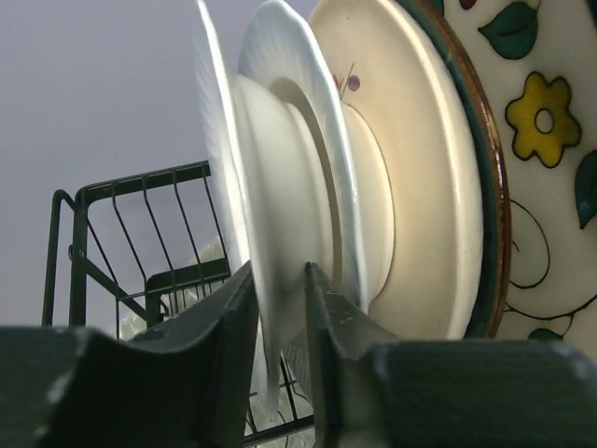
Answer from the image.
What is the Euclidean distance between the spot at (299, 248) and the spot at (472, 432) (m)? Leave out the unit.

0.110

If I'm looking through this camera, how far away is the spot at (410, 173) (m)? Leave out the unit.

0.137

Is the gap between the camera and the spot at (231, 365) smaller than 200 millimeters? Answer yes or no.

Yes.

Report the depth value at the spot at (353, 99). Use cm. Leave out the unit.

18.2

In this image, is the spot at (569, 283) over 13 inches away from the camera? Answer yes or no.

No.

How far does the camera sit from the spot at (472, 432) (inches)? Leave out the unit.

1.2

